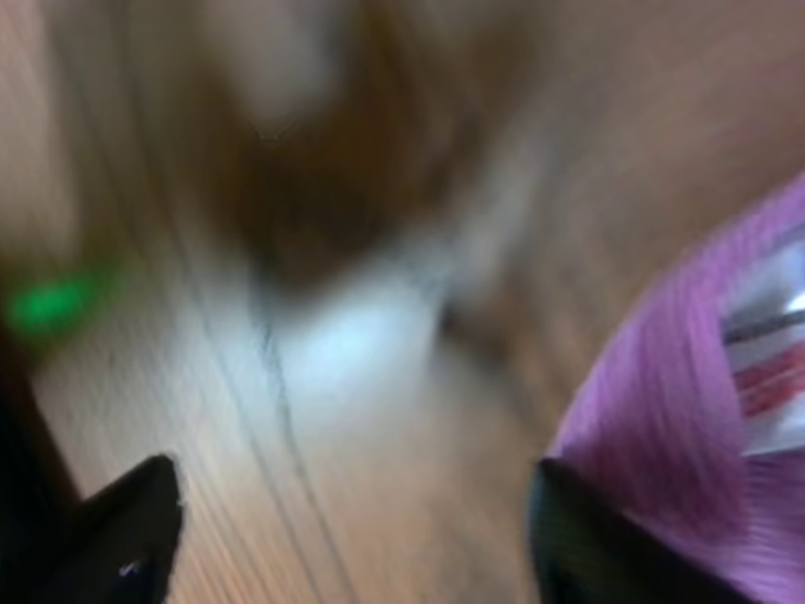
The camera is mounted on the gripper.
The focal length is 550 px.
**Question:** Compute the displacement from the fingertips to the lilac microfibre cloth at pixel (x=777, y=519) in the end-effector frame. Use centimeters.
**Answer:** right: 7 cm, down: 0 cm, back: 0 cm

